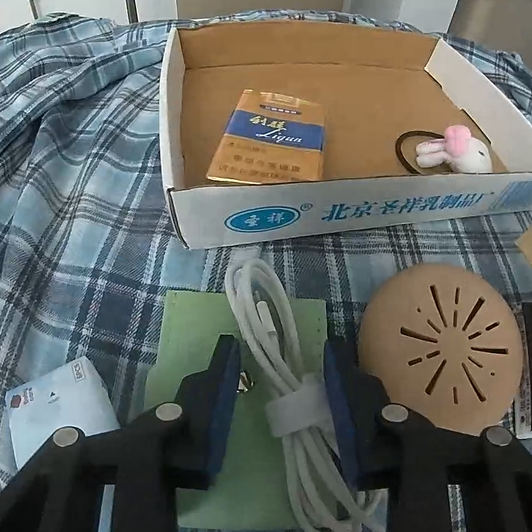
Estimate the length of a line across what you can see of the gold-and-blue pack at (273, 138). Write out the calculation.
Real size ≈ 5.3 cm
Edge pixels: (223, 134), (323, 143)
Size in the image = √((323 − 223)² + (143 − 134)²) = 100 px
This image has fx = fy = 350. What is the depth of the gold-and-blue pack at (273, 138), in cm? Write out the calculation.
Depth = focal length × real size / size in the image = 350 × 5.3 / 100 = 18.6 cm
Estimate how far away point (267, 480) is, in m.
0.104
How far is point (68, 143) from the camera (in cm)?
19.7
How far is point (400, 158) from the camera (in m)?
0.208
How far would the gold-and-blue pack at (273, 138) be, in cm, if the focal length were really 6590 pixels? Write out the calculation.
Depth = focal length × real size / size in the image = 6590 × 5.3 / 100 = 349.3 cm
